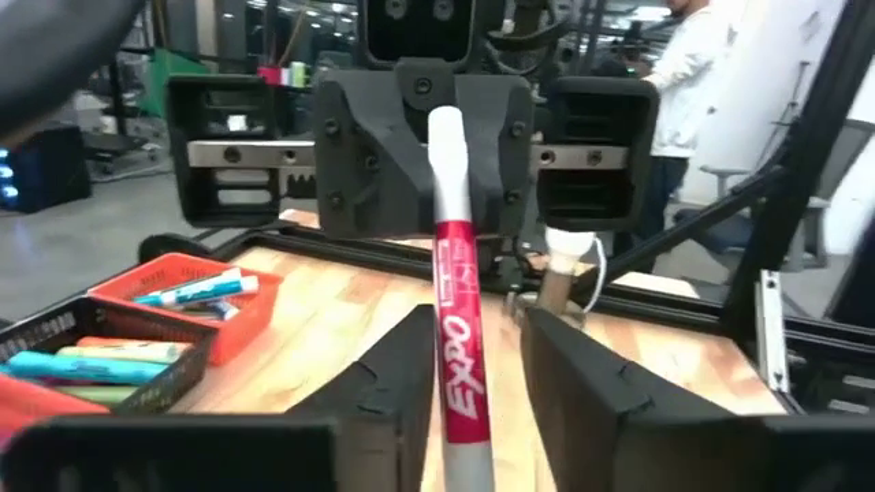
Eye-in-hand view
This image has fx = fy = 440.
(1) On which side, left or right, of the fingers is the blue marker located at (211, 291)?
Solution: Left.
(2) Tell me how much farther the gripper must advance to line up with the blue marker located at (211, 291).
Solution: About 33.0 centimeters.
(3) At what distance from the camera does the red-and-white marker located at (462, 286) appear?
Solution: About 10.1 centimeters.
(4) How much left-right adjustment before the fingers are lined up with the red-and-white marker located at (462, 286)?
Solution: Left 0.5 centimeters.
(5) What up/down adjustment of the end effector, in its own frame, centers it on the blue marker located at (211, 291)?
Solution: Down 14.7 centimeters.
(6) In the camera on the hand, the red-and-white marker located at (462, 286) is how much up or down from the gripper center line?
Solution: Up 1.3 centimeters.
